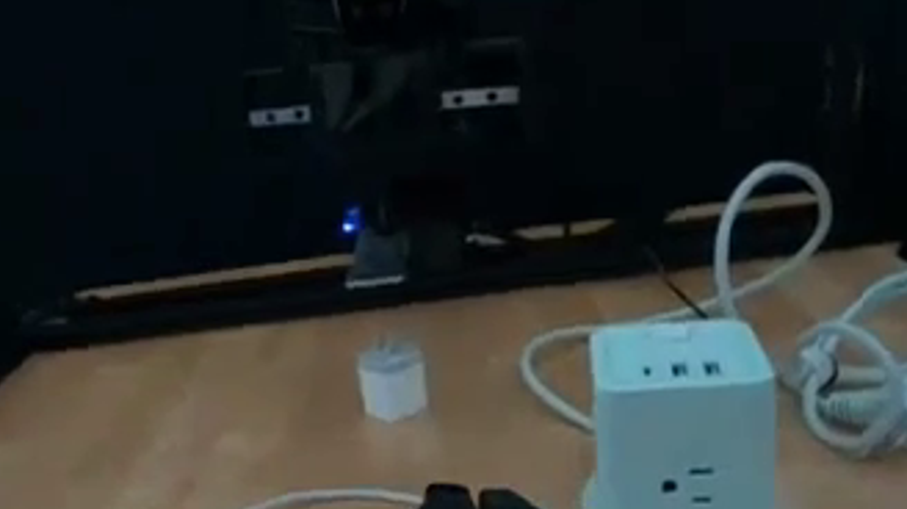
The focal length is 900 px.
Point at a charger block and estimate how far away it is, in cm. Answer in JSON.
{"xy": [681, 491], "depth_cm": 35.2}
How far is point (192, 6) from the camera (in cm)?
115.1
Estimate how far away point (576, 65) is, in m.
1.022
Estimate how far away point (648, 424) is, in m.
0.343
